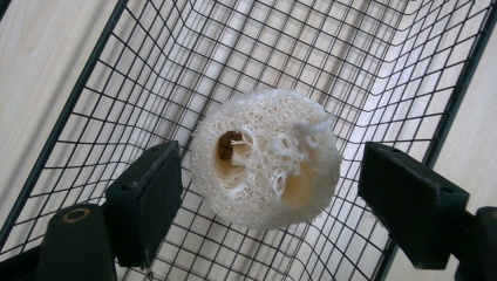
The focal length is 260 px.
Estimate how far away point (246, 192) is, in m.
0.105
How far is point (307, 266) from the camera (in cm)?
18.1
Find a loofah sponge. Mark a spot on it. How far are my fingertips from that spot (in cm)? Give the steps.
Where the fingertips would meet: pixel (270, 157), depth ~ 11.4 cm
Loofah sponge: pixel (266, 159), depth ~ 10.1 cm
Forward = object depth - fingertip depth = 10.1 - 11.4 = -1.3 cm
Right of the fingertips ~ -0.2 cm
Down from the fingertips ~ 0.0 cm
Distance = sqrt(forward**2 + right**2 + down**2) = sqrt((-1.3)**2 + (-0.2)**2 + 0.0**2) = 1.3 cm
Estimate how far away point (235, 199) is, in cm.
10.5
